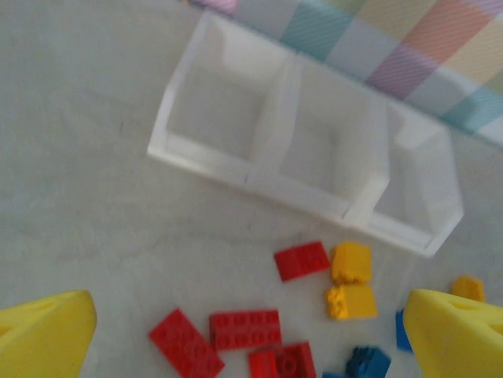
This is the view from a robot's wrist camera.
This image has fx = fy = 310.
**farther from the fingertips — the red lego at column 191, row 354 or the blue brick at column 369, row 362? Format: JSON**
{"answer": "blue brick"}

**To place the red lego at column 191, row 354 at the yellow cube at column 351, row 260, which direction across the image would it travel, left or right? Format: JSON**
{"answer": "right"}

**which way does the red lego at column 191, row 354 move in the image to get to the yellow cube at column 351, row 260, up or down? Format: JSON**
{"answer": "up"}

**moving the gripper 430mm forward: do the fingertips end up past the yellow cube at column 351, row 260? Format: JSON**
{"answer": true}

